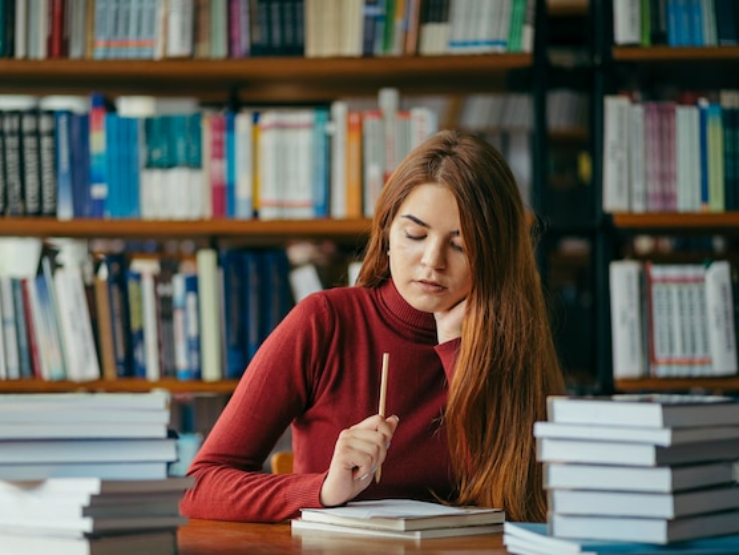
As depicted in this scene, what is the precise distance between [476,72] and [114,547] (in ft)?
6.11

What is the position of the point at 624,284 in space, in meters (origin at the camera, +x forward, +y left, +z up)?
(2.68, -0.59, -0.02)

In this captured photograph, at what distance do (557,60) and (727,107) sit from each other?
0.73 m

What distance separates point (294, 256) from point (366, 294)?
1.25m

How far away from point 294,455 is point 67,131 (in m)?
1.17

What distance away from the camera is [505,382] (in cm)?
177

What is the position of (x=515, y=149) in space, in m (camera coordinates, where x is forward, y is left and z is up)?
(3.44, -0.43, 0.38)

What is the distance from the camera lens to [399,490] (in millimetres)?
1814

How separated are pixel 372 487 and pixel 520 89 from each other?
4.50 feet

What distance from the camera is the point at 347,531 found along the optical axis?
1.38m

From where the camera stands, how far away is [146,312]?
8.93ft

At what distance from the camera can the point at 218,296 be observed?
2.73 m

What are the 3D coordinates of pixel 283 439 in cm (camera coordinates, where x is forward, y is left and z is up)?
(276, 20, -39)

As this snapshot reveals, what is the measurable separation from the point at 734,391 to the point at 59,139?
1.73 metres

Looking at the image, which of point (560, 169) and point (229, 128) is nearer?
point (229, 128)

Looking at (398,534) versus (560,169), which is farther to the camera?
(560,169)

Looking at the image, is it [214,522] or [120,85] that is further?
[120,85]

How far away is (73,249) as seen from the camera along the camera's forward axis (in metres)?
2.96

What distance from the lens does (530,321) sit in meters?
1.81

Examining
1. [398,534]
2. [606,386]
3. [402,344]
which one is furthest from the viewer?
[606,386]

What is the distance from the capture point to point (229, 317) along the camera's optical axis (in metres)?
2.72

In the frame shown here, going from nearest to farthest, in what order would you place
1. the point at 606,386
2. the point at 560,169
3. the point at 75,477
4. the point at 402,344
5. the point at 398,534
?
1. the point at 75,477
2. the point at 398,534
3. the point at 402,344
4. the point at 606,386
5. the point at 560,169

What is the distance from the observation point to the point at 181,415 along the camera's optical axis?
2.86 metres
